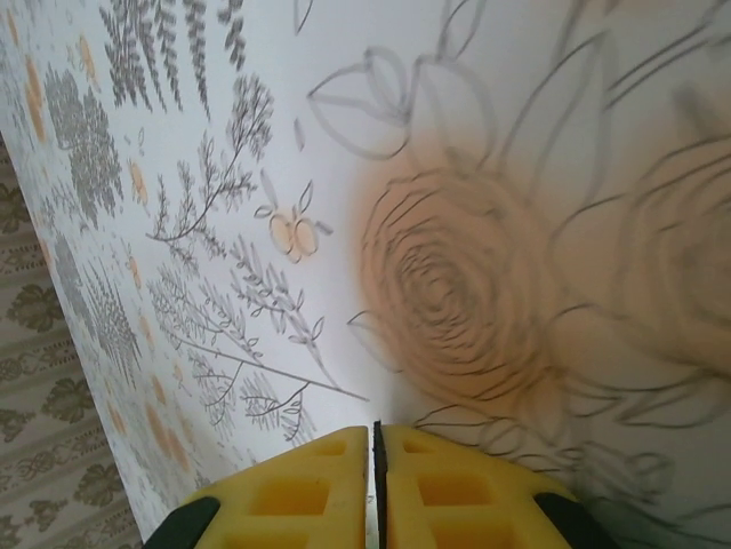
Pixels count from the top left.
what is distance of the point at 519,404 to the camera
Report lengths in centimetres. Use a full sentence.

Relative to the camera, the point at 519,404 sits at a depth of 6.8 centimeters.

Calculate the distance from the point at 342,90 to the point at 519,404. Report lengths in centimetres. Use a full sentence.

Measured point to point, the point at 342,90 and the point at 519,404 are 6.0 centimeters apart.

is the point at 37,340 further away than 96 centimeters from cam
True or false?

False

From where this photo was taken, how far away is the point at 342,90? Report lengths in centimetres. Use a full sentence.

Seen from the camera, the point at 342,90 lies at a depth of 7.8 centimeters.

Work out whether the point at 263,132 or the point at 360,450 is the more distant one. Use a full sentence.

Measured from the camera, the farther of the point at 263,132 and the point at 360,450 is the point at 263,132.

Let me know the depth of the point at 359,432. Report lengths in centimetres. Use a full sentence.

The point at 359,432 sits 8.3 centimeters from the camera.

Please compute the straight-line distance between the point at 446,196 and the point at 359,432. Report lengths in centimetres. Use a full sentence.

The segment joining the point at 446,196 and the point at 359,432 has a length of 4.6 centimeters.

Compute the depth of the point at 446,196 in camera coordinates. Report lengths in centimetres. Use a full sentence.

The distance between the lens and the point at 446,196 is 6.8 centimeters.

